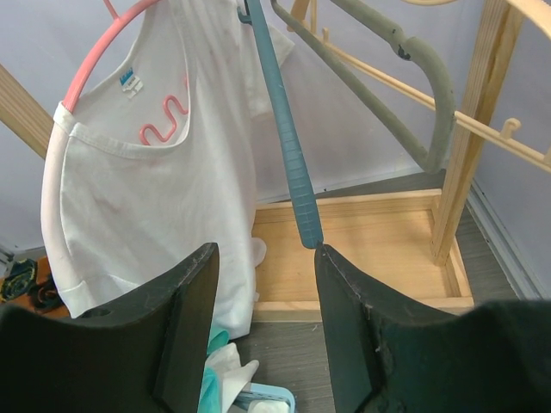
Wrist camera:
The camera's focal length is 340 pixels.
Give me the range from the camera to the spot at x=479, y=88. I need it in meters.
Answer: 0.319 m
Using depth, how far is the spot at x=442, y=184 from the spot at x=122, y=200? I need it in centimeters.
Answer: 63.4 cm
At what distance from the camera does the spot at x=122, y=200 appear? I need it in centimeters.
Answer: 33.7 cm
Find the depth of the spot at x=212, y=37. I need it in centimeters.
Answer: 39.8 cm
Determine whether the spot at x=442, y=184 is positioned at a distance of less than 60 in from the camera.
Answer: yes
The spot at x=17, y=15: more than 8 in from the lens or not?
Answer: yes
